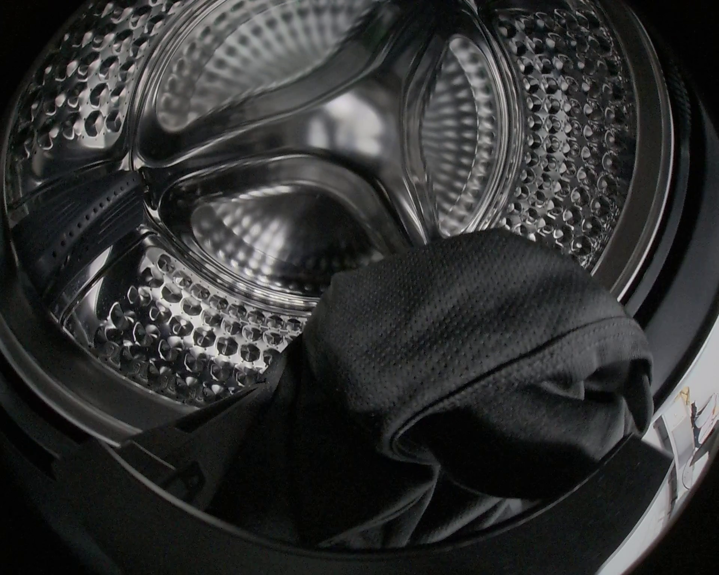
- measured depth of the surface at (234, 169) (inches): 6.2
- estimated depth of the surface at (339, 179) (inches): 7.4
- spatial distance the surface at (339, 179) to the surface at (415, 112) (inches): 4.1
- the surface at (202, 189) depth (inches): 6.4
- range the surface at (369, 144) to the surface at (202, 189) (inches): 7.3
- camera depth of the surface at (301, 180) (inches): 7.2
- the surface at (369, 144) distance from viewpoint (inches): 6.6
